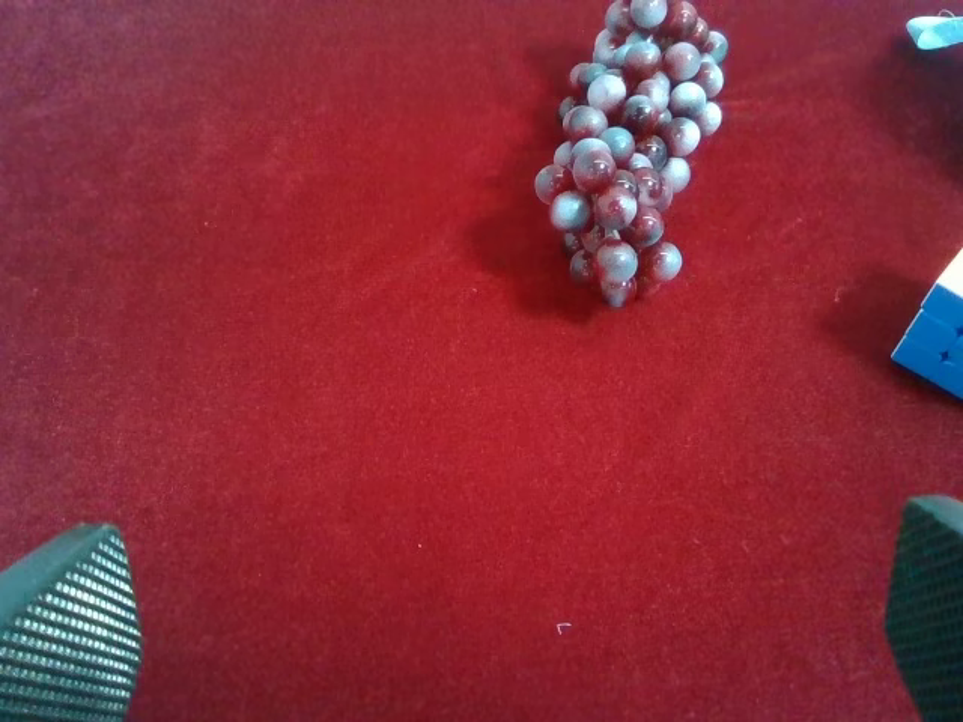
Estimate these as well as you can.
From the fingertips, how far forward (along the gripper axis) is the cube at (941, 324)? Along where the gripper points, the separation between its tips and the cube at (941, 324) is 26.0 cm.
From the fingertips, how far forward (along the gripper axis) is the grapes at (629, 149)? Along where the gripper points, the separation between its tips and the grapes at (629, 149) is 31.3 cm.
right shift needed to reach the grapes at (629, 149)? yes
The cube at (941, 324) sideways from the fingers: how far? The off-center distance of the cube at (941, 324) from the gripper centerline is 18.9 cm right.
